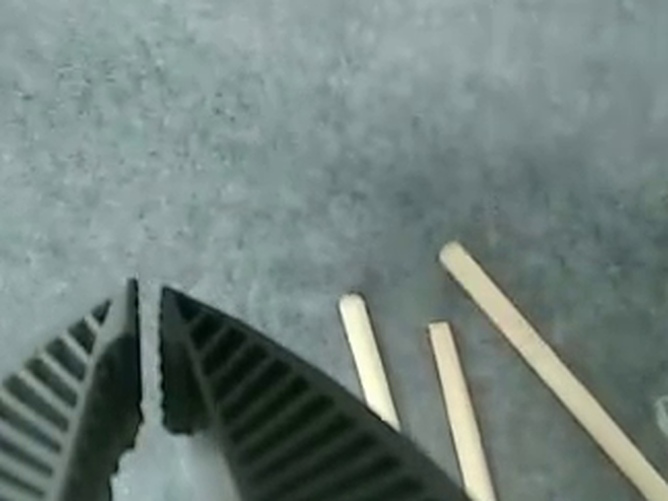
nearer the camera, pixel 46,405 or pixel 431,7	Pixel 46,405.
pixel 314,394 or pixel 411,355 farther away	Pixel 411,355.
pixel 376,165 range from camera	8.7 in.
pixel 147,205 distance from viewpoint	8.6 in.
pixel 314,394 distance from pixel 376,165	4.7 in.
